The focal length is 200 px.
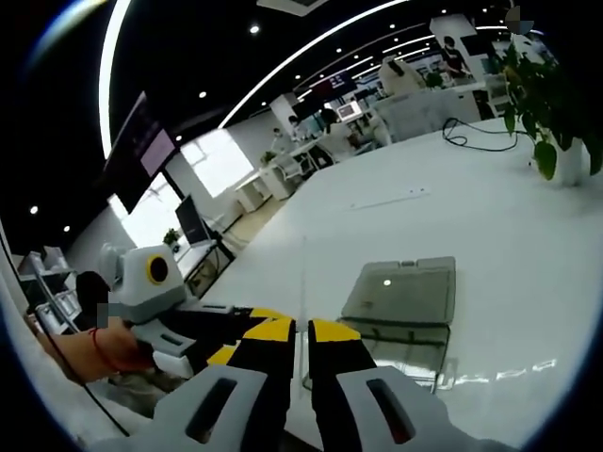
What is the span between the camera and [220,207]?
15.961 feet

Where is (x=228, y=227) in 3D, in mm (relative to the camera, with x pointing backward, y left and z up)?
(-4996, 1932, 81)

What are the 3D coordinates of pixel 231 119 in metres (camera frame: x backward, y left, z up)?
(-5.010, 2.106, 3.316)

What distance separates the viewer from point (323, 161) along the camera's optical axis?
3.844m

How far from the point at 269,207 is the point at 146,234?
301.7 cm

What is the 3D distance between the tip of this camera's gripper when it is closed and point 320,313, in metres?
0.245

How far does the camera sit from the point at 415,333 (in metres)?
0.197

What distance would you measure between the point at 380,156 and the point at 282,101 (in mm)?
5438

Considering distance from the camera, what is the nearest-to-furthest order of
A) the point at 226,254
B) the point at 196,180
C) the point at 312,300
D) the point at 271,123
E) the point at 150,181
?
the point at 312,300 → the point at 150,181 → the point at 226,254 → the point at 196,180 → the point at 271,123

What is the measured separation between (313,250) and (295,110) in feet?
12.485

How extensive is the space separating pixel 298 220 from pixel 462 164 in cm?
62.8

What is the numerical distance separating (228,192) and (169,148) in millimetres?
4682

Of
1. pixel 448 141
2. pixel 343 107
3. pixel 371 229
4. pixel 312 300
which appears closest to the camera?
pixel 312 300

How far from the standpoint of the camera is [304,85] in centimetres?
494.0

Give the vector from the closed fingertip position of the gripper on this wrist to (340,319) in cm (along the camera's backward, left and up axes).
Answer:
(-13.7, -5.1, -6.6)

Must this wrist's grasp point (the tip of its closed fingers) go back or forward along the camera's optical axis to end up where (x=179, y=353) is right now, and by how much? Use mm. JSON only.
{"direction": "back", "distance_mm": 30}

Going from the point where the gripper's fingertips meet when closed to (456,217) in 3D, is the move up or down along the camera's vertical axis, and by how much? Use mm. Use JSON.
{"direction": "up", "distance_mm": 90}

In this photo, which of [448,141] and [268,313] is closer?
[268,313]

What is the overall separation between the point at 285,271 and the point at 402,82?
2.223 metres

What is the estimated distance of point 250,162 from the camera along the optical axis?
542.9 cm

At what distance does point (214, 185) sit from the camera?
480.1 cm

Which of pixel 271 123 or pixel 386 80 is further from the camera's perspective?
pixel 271 123

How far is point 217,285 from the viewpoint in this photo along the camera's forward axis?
2.317 feet

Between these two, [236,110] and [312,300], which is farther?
[236,110]

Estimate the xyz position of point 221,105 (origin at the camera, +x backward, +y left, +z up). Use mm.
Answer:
(-4097, 2057, 3198)

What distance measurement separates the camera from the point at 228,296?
1.944 feet

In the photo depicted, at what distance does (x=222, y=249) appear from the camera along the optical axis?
102.7 cm
